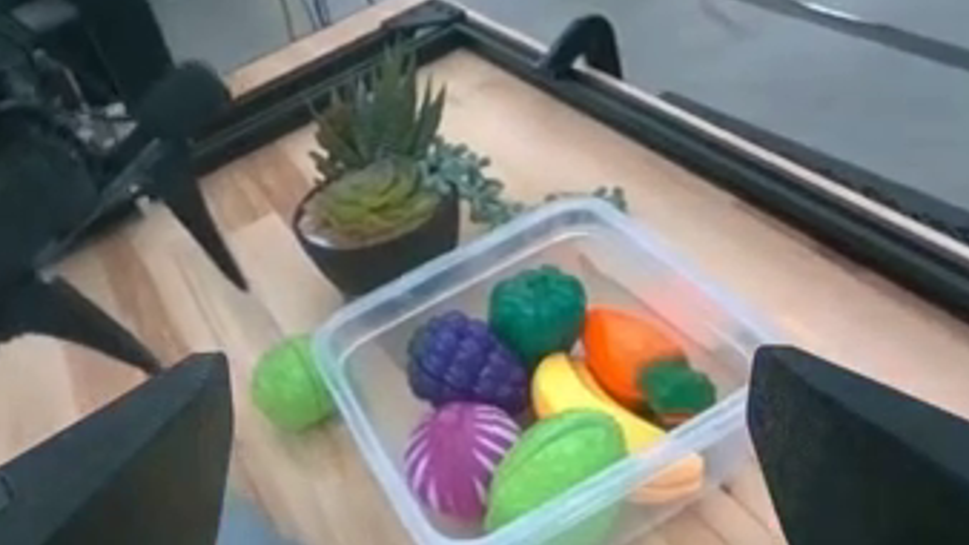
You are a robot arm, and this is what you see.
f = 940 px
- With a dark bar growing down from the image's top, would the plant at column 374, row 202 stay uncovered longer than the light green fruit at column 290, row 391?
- no
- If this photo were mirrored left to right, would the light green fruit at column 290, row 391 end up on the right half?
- yes
